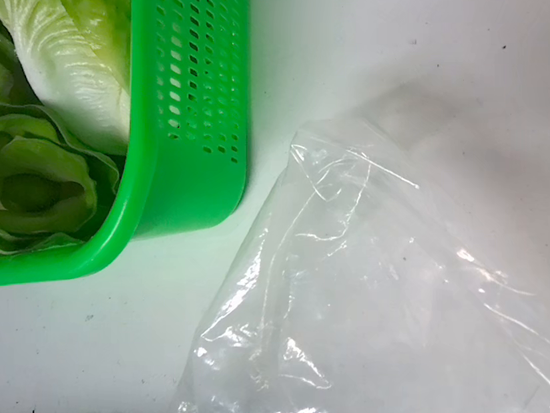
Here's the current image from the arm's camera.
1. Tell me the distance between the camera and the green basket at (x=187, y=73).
27.6 cm.
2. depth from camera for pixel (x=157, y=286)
38.7 cm.
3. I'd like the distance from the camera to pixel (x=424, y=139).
23.3 cm.
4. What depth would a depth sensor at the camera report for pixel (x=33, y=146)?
33.7 cm.
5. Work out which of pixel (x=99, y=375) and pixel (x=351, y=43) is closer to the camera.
Pixel (x=351, y=43).
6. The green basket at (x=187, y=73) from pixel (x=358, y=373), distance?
18.3 cm.
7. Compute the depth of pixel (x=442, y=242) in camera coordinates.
21.9 cm.
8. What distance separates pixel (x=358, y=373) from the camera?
24.7 cm.
